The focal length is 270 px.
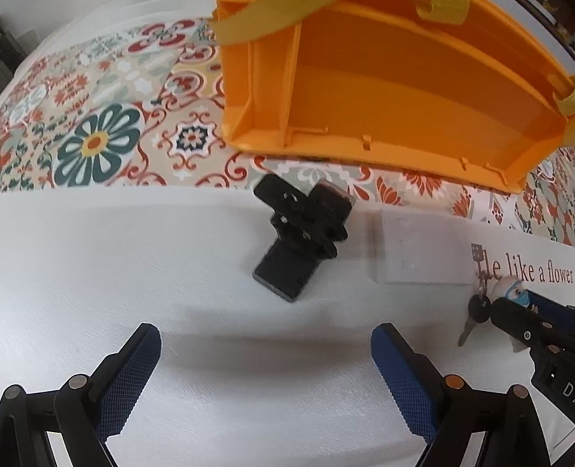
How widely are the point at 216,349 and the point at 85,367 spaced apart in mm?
91

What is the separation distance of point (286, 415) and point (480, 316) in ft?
0.505

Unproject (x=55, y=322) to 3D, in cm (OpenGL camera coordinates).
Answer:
(-15.8, -5.8, -12.5)

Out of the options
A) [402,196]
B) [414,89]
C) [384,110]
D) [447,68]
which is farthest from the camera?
[402,196]

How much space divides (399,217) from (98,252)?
0.653ft

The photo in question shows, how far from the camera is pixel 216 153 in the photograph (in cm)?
18.3

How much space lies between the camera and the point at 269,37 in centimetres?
10.3

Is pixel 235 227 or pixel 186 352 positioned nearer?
pixel 186 352

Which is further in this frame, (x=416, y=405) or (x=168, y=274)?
(x=168, y=274)

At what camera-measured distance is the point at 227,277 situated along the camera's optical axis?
0.153m

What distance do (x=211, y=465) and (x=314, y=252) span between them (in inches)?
5.48

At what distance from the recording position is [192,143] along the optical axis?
0.184m

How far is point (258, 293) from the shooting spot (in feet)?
0.496

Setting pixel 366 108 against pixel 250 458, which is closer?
pixel 250 458

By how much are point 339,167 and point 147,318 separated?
0.163 metres

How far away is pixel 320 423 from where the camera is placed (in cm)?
12.7

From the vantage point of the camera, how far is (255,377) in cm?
13.3

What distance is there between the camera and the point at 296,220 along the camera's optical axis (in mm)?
120

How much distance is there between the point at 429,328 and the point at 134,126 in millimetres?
272

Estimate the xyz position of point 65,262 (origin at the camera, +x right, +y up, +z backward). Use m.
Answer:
(-0.154, -0.018, -0.141)

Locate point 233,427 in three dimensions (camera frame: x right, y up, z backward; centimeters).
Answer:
(-2.8, -10.9, -12.1)

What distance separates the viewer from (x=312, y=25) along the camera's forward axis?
96 mm

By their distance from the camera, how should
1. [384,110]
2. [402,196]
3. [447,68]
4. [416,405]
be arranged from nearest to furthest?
1. [416,405]
2. [447,68]
3. [384,110]
4. [402,196]
